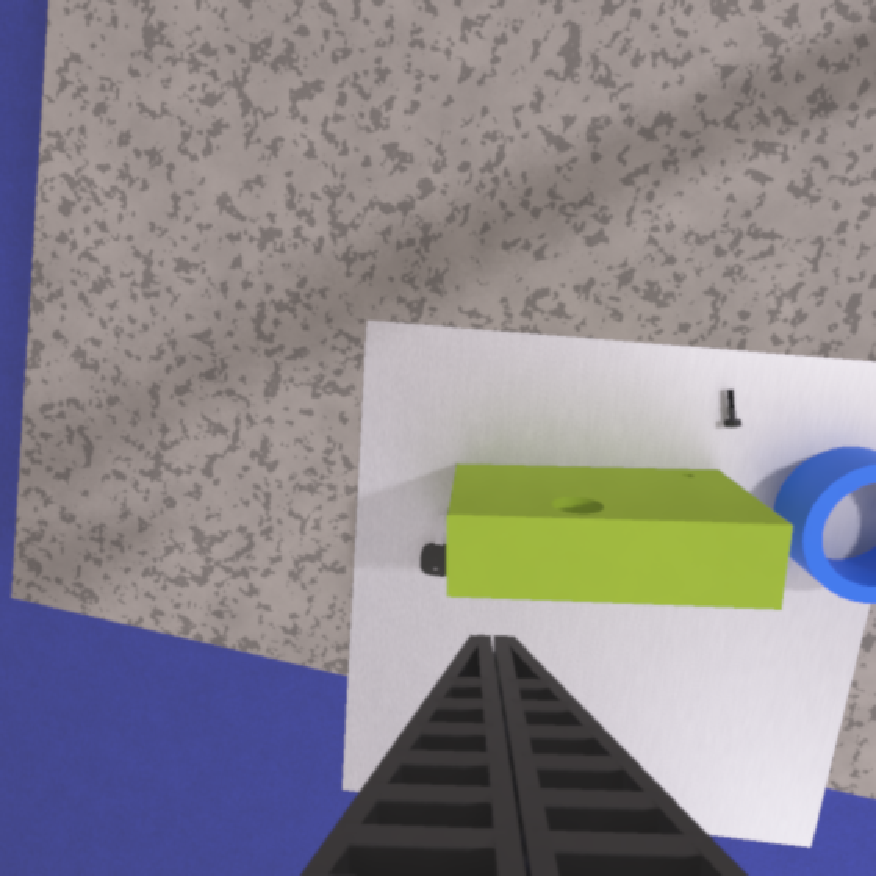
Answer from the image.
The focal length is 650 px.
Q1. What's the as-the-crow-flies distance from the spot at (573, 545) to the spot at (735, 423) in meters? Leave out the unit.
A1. 0.176

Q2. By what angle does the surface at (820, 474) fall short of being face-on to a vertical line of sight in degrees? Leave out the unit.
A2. 90

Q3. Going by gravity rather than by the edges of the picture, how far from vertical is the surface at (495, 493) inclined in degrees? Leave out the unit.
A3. 0

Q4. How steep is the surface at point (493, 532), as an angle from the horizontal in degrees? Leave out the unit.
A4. 0

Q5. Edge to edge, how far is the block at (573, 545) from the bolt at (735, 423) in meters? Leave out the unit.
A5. 0.034

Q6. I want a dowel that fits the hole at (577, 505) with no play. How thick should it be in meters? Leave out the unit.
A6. 0.032

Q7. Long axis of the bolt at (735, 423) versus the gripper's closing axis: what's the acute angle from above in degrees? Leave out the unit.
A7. 80

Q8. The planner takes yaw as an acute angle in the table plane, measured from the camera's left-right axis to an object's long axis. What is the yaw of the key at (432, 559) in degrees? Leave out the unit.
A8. 83

